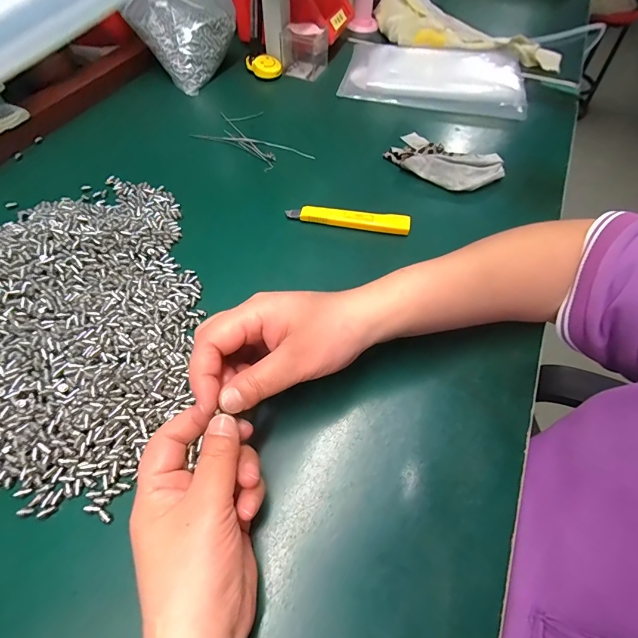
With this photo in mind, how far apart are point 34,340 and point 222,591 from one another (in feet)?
0.828

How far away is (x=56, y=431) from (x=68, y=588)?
0.313 feet

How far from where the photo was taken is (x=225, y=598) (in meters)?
0.168

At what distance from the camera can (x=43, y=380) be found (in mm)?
277

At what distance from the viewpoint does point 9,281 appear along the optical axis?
1.027 ft

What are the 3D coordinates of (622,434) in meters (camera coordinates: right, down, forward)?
(0.181, 0.069, 0.215)

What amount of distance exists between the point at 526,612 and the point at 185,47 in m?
0.703

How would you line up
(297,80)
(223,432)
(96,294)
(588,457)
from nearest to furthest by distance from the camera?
(223,432), (588,457), (96,294), (297,80)

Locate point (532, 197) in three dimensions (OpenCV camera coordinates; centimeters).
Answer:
(24.8, -14.2, 42.0)

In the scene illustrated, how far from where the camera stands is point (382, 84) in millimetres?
531

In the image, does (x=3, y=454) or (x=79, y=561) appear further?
(x=3, y=454)

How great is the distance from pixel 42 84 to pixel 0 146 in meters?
0.128

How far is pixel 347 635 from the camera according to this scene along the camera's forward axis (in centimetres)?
20.4

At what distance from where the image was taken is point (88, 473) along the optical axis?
0.244 m

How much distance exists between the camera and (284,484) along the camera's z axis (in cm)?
24.7

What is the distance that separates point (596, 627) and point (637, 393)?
0.417ft

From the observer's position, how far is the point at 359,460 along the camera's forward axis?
0.255 m

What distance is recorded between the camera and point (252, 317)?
0.218m

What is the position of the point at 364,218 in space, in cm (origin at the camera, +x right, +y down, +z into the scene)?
(4.7, -10.4, 37.5)

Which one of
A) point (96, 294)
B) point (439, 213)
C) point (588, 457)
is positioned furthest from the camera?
point (439, 213)

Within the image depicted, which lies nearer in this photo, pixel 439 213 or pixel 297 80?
pixel 439 213

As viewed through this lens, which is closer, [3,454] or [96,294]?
[3,454]

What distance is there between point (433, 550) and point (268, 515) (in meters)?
0.106
